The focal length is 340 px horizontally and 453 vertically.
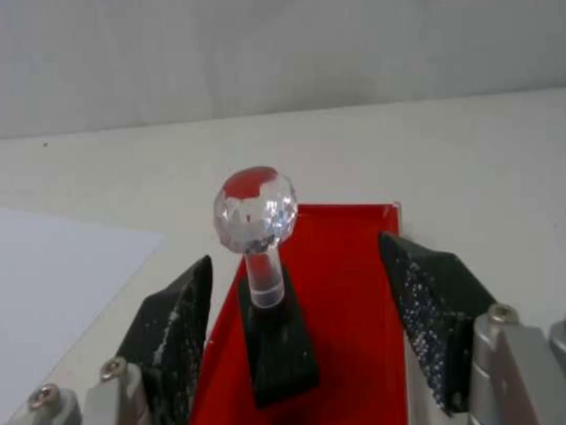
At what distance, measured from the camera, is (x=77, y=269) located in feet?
0.78

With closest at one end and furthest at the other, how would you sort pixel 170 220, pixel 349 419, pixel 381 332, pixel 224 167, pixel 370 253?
pixel 349 419
pixel 381 332
pixel 370 253
pixel 170 220
pixel 224 167

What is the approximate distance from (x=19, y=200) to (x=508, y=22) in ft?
1.63

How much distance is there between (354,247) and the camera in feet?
0.67

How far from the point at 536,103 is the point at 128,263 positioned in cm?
38.0

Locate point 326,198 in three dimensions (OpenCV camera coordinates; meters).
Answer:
(0.033, -0.008, 0.263)

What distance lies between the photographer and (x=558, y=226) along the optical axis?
207 millimetres

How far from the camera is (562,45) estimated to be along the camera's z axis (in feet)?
1.07

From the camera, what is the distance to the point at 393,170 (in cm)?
27.9

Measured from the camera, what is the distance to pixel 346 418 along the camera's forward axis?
132mm

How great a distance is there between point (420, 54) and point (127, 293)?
0.32 meters

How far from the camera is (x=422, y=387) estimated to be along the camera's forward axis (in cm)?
14.9

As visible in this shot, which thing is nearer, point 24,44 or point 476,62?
point 476,62

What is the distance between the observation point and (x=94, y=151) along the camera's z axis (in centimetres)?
39.9

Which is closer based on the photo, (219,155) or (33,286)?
(33,286)

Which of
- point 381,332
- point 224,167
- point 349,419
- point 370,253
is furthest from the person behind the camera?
point 224,167

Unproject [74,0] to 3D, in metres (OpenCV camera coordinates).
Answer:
(-0.246, -0.188, 0.394)

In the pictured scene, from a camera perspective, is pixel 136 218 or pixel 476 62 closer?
pixel 136 218

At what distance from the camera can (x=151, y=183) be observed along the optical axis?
0.32 meters

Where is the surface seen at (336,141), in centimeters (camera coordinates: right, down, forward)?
(5.1, -5.2, 33.2)

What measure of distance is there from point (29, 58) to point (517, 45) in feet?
1.87

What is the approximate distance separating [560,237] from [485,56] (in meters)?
0.20

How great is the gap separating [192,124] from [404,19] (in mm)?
255
